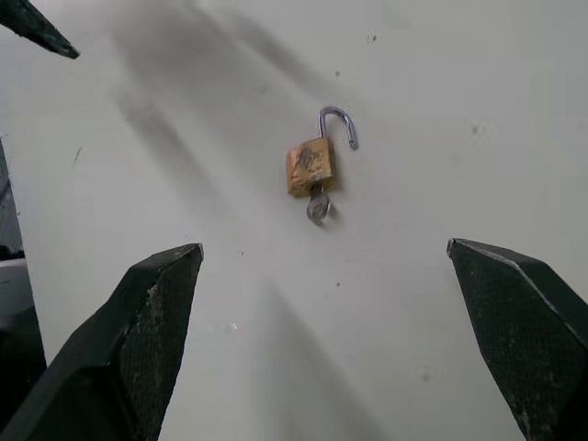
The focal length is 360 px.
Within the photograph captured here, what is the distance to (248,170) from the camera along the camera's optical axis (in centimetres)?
18.4

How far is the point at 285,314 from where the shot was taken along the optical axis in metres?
0.144

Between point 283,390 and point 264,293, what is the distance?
0.038m

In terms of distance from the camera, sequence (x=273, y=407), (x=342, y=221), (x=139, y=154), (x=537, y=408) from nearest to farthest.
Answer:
(x=537, y=408), (x=273, y=407), (x=342, y=221), (x=139, y=154)

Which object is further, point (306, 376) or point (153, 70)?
point (153, 70)

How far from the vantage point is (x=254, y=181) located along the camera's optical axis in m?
0.180

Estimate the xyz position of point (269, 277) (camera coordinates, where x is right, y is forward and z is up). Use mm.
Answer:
(-8, 154, -24)

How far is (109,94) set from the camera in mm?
233

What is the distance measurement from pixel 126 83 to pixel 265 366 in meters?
0.201

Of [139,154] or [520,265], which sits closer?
[520,265]

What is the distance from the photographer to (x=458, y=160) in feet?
0.528

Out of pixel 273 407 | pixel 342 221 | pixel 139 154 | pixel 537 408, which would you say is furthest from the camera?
pixel 139 154

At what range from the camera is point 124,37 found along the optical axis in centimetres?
25.6

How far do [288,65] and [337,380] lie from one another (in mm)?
173

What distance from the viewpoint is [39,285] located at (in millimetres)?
180

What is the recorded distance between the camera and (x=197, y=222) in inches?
6.93

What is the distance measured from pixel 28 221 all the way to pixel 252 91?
146 mm

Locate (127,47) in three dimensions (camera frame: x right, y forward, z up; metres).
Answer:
(-0.113, 0.251, 0.122)

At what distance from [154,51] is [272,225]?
0.163 meters

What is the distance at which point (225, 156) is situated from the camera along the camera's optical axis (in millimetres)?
192

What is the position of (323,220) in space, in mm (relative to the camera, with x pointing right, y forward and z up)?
(15, 162, 0)

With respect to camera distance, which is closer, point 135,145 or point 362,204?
point 362,204
